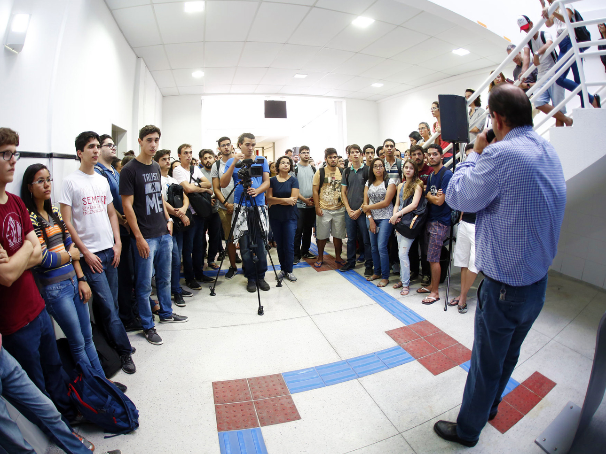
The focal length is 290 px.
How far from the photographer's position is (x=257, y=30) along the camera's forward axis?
483 centimetres

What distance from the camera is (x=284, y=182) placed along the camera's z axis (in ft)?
11.7

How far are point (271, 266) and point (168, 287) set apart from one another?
1910mm

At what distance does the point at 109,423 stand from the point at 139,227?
135cm

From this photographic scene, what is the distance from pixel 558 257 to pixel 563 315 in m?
1.51

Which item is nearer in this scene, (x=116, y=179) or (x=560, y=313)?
(x=116, y=179)

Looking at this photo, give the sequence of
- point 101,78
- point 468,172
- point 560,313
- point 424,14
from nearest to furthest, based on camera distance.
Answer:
1. point 468,172
2. point 560,313
3. point 101,78
4. point 424,14

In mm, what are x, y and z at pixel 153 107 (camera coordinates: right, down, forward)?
(-3530, -2806, 6562)

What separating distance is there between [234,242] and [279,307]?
91 centimetres

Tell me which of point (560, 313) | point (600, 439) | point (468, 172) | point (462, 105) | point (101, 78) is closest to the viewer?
point (468, 172)

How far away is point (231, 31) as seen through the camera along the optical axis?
4.76 m

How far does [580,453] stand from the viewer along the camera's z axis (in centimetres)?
155

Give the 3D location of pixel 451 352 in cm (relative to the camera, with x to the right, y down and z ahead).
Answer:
(112, 96, 230)

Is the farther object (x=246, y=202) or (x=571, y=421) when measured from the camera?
(x=246, y=202)

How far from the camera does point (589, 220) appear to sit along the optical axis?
12.3 ft

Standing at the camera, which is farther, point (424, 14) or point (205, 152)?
point (424, 14)

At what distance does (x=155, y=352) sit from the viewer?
220 cm

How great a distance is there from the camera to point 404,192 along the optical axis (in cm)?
333

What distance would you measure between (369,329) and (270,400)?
1.15 metres

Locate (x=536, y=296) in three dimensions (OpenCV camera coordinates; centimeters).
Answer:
(103, 31, 137)

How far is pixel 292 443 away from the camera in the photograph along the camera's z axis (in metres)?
1.51

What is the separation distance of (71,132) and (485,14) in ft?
20.1

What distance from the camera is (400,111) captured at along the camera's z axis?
30.9 ft
